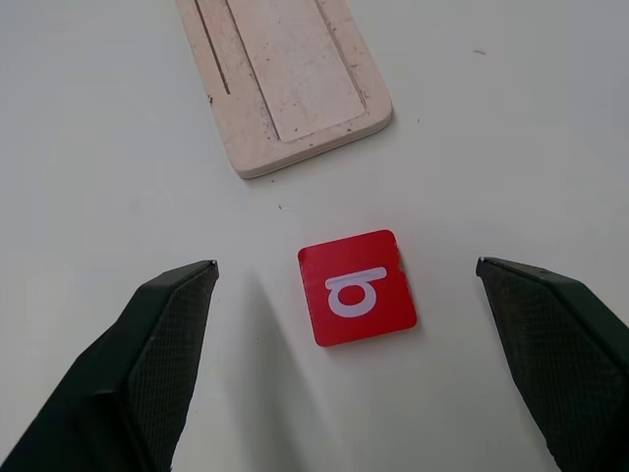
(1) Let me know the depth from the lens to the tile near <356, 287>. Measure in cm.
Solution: 12.0 centimeters
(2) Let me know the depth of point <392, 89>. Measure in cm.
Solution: 15.2 centimeters
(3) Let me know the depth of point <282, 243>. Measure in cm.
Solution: 14.1 centimeters
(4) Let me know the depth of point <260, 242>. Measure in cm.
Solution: 14.1 centimeters
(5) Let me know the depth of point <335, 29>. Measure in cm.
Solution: 15.8 centimeters
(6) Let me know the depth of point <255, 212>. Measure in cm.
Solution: 14.5 centimeters
